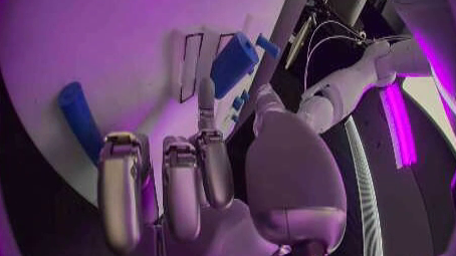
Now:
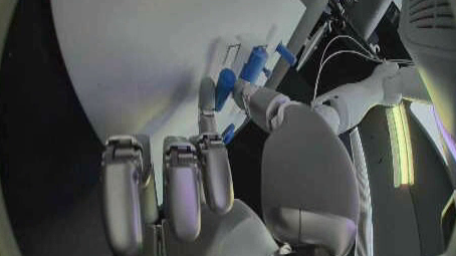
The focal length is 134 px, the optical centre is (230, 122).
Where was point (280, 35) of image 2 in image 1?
[260, 26]
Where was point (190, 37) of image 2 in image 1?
[135, 31]
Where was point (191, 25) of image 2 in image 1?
[133, 16]
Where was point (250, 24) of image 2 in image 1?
[217, 11]
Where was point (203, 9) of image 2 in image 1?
out of view
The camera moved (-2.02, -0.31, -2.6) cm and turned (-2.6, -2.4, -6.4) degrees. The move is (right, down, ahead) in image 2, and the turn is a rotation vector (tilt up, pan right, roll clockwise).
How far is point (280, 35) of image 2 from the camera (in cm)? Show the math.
In image 1: (260, 26)
Lens distortion: too large to triangulate
Depth: about 22.5 cm
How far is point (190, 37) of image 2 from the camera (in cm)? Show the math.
In image 1: (135, 31)
Lens distortion: too large to triangulate
Depth: about 8.9 cm
